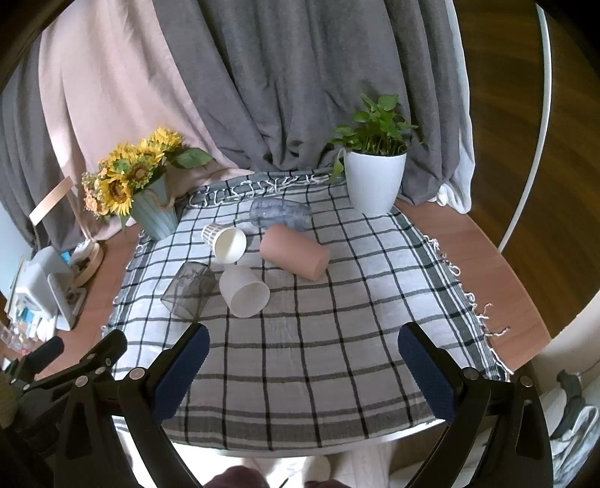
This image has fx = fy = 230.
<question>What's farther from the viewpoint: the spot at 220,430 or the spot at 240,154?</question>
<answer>The spot at 240,154 is further.</answer>
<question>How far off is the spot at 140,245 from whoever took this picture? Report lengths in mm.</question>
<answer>530mm or so.</answer>
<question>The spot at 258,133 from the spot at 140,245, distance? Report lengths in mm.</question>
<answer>I get 443mm.</answer>
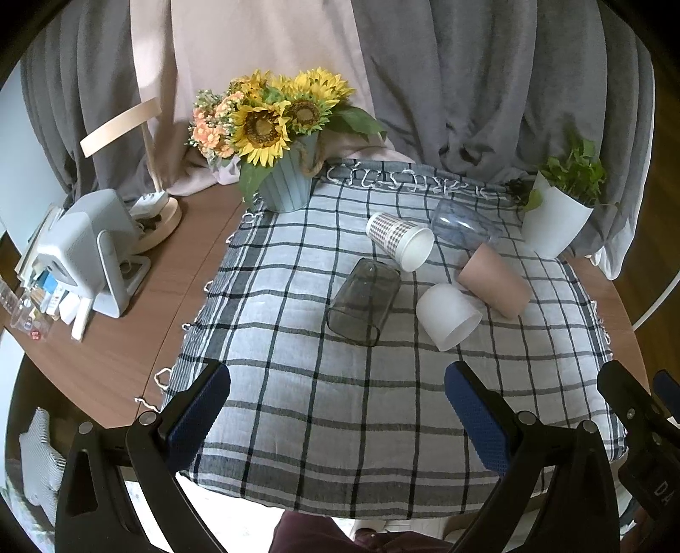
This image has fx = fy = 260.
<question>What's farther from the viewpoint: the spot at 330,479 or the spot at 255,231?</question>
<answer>The spot at 255,231 is further.</answer>
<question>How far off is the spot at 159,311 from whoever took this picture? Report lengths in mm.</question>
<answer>353mm or so.</answer>
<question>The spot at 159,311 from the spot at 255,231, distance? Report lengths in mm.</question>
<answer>I get 223mm.</answer>
